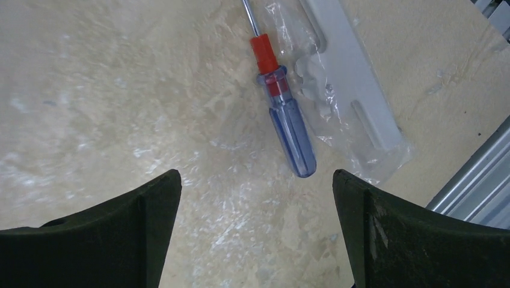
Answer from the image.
The gap between the jaw tips and the screwdriver is about 6.1 centimeters.
